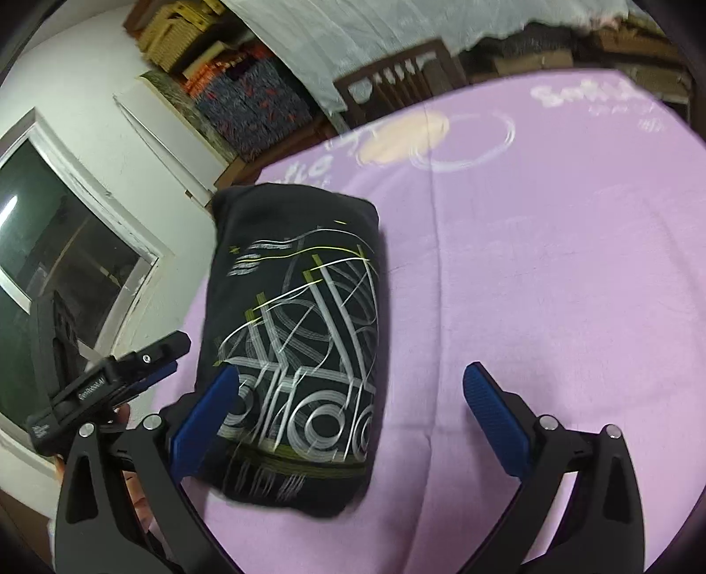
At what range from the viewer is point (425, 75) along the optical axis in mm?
576

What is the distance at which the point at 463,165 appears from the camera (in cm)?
23.4

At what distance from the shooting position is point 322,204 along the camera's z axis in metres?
0.188

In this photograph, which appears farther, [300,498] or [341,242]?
[341,242]

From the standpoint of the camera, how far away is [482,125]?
0.846 ft

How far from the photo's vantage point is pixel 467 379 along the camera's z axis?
0.102 m

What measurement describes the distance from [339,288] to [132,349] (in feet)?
3.657

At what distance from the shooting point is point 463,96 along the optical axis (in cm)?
32.7

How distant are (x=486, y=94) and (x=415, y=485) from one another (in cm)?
47.7

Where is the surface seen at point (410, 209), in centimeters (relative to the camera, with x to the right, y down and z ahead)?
(5.6, -7.5, 24.0)

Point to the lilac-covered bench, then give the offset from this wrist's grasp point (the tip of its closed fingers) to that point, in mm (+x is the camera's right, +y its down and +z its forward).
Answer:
(552, 265), offset (127, -52, 8)

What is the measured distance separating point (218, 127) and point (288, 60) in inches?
24.74

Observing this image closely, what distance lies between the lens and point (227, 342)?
0.441ft

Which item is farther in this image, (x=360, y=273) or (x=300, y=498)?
(x=360, y=273)

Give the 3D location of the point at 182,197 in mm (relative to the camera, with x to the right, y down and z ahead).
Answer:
(-785, -435, 1041)

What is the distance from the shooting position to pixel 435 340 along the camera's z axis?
161 mm

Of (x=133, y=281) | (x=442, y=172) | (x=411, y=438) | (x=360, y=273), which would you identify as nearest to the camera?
(x=411, y=438)

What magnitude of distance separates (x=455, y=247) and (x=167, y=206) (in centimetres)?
124.8
